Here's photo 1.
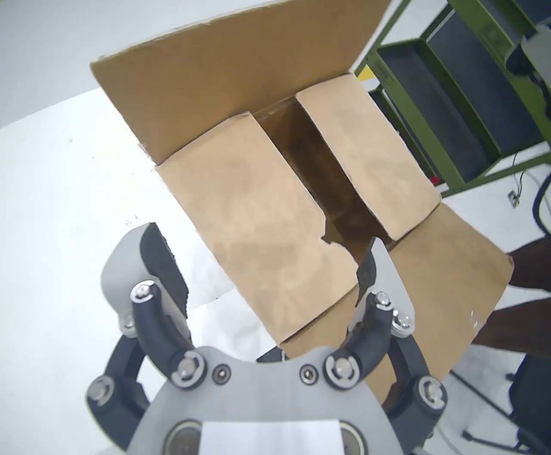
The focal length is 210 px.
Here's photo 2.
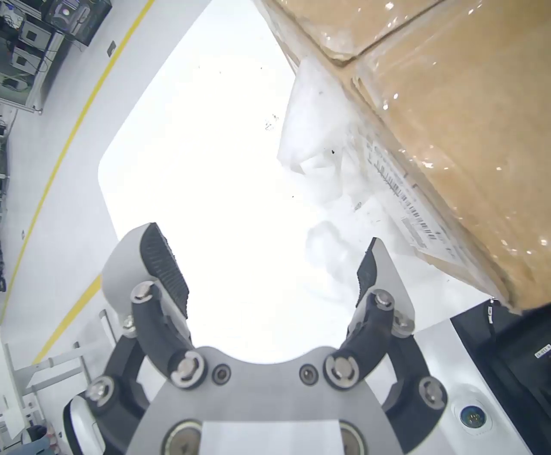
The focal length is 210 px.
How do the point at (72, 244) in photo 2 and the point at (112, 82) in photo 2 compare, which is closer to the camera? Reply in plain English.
Checking the point at (72, 244) in photo 2 against the point at (112, 82) in photo 2, the one with less depth is the point at (112, 82) in photo 2.
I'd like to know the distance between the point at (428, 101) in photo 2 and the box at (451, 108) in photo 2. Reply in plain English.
In the real scene, the point at (428, 101) in photo 2 and the box at (451, 108) in photo 2 are separated by 0.009 m, point to point.
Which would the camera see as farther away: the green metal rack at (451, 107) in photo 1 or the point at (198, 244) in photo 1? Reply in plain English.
Between the green metal rack at (451, 107) in photo 1 and the point at (198, 244) in photo 1, the one lying at greater depth is the green metal rack at (451, 107) in photo 1.
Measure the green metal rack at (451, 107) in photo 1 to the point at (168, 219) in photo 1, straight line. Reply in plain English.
The straight-line distance between the green metal rack at (451, 107) in photo 1 and the point at (168, 219) in photo 1 is 1.258 m.
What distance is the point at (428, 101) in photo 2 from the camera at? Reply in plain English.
The distance from the camera to the point at (428, 101) in photo 2 is 0.077 m.
